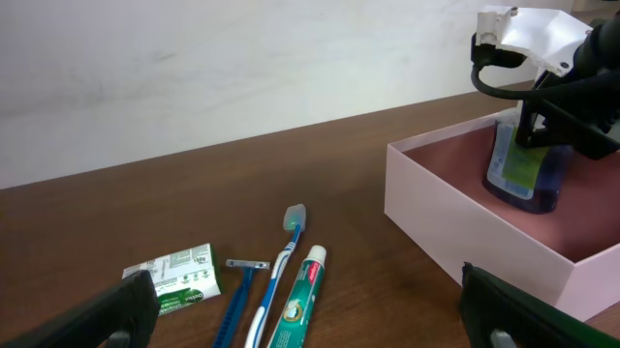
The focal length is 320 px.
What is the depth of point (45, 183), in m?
0.539
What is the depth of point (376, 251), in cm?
33.2
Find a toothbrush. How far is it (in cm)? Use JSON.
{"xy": [295, 212], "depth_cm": 37.9}
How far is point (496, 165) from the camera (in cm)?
37.6
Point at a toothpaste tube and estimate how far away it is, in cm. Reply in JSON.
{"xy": [289, 333], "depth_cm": 24.5}
